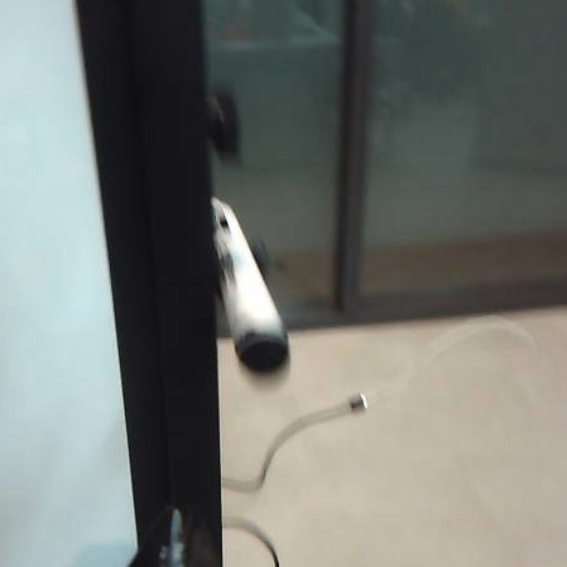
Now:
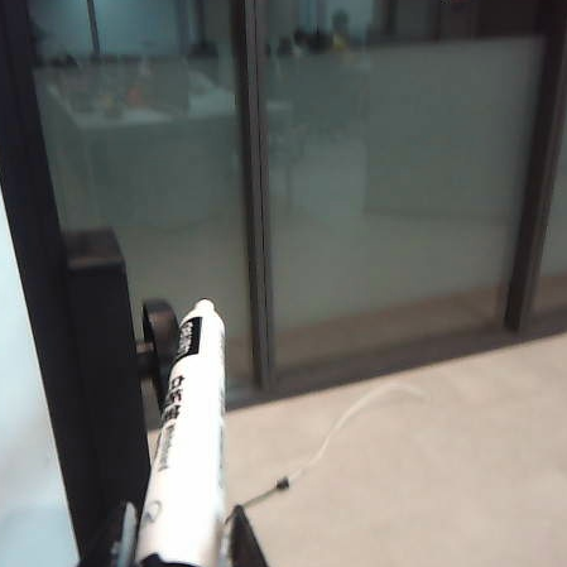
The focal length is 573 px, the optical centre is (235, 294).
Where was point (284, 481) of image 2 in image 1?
[359, 401]
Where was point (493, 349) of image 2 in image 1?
out of view
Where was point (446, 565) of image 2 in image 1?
[543, 503]
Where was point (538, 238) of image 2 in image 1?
out of view
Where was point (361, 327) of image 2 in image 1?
[463, 255]
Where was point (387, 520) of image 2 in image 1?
[474, 452]
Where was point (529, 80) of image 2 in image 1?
out of view
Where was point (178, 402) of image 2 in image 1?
moved
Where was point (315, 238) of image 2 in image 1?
[420, 139]
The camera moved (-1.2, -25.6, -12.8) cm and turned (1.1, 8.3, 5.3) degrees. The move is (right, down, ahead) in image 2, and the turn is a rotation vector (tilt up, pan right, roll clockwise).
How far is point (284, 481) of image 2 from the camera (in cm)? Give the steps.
Match in image 1: (359, 401)
Lens distortion: small
Without the rotation = (359, 401) rotated by (-1.1, -8.3, -5.3) degrees = (284, 402)
Parallax in y = 402 - 481 = -79 px
Pixels from centre = 402 - 294 = 108 px
Depth = (focal length × move down - pixels from centre × move ahead) / parallax = (573 × (-25.6) - 108 × (-12.8)) / (-79) = (-14668.8 - (-1382.4)) / (-79) = -13286.4 / (-79) = 168.2 cm
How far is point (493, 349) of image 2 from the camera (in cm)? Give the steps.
Match in image 1: out of view, so can't triangulate
Depth by eye ≈ 224.1 cm
